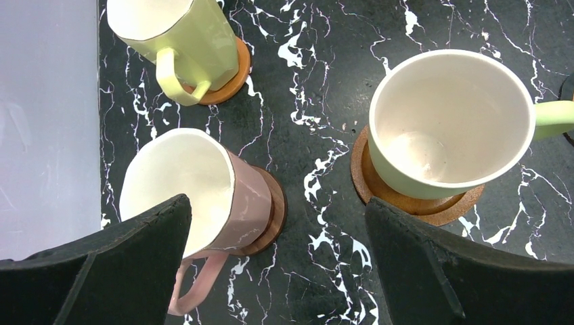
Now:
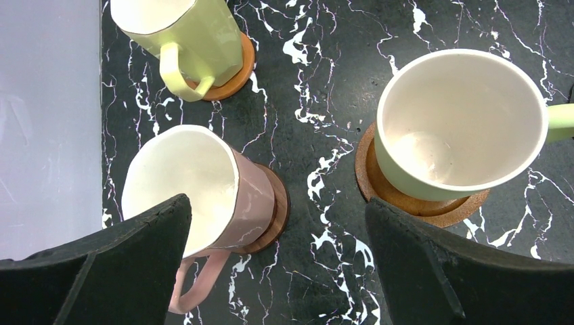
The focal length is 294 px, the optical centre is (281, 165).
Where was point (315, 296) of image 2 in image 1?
[314, 296]
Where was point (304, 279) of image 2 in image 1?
[303, 280]
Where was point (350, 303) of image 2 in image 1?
[348, 303]
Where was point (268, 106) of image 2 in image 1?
[264, 109]
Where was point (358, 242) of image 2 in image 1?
[355, 242]
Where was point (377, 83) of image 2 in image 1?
[371, 85]
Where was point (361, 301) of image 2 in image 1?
[359, 301]
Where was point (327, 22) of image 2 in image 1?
[321, 25]
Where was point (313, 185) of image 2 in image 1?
[310, 186]
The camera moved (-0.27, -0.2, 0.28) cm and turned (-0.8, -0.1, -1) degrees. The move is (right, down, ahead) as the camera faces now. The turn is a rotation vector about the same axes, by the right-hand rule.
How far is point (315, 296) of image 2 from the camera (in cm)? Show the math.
Same point in image 1: (314, 296)
Lens distortion: small
Without the rotation = (314, 296) rotated by (0.8, 0.1, 1) degrees = (312, 292)
Parallax in y = 292 - 296 = -4 px, too small to triangulate
Depth by eye ≈ 25.7 cm
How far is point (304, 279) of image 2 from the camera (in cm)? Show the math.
Same point in image 1: (303, 280)
Lens distortion: small
Without the rotation = (303, 280) rotated by (0.8, 0.1, 1) degrees = (301, 276)
Parallax in x = 301 - 304 = -3 px, too small to triangulate
Depth by eye ≈ 26.2 cm
